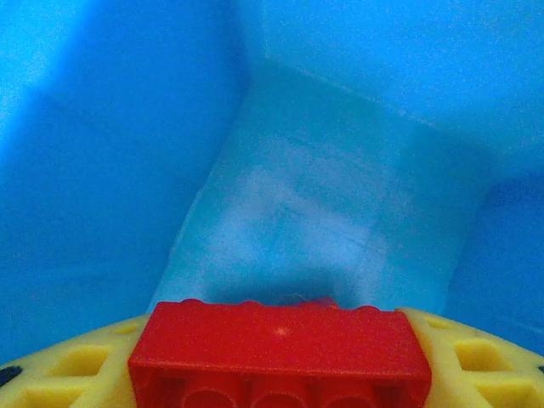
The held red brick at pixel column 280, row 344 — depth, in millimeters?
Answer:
That's 69 millimeters.
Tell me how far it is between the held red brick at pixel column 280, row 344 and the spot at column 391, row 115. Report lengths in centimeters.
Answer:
About 13.2 centimeters.
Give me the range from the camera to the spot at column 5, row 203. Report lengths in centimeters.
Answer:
Looks like 6.3 centimeters.
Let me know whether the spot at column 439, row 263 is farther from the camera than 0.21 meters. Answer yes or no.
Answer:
no
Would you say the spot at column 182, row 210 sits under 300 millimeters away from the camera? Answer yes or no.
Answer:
yes
